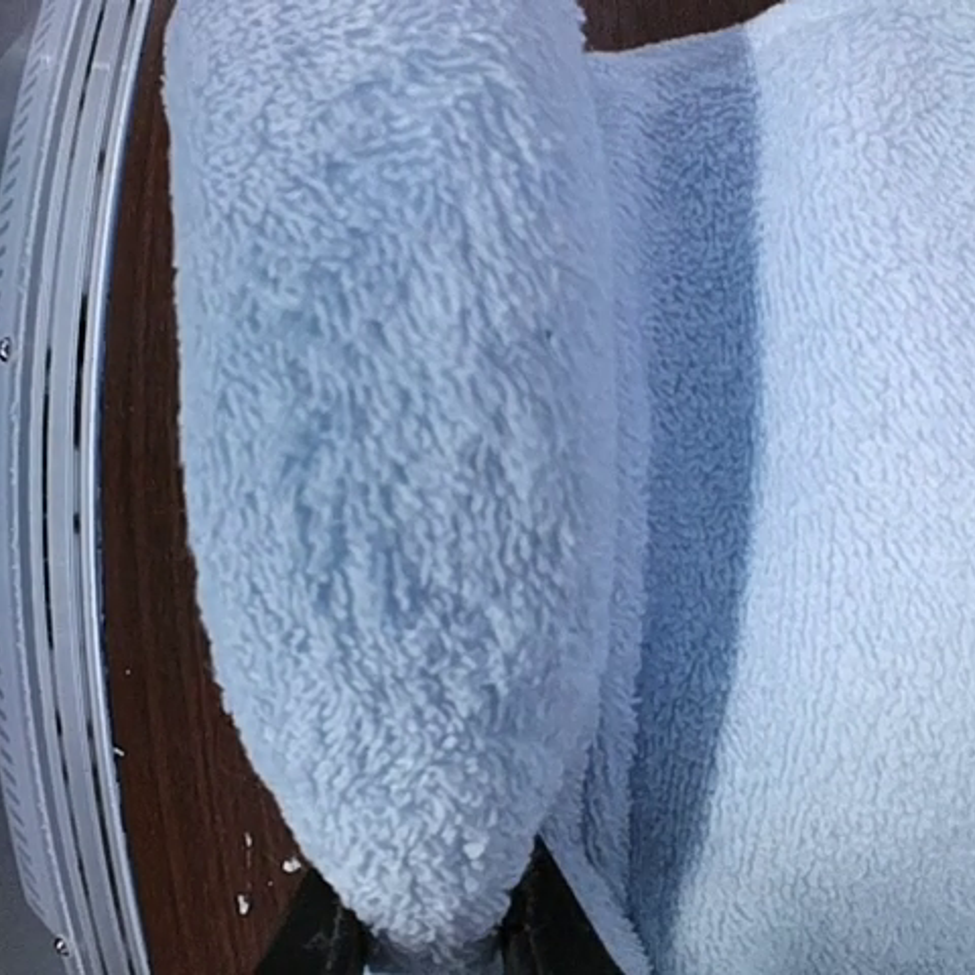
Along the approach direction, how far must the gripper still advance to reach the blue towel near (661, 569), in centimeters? 1.2 centimeters
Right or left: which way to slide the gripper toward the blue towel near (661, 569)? right
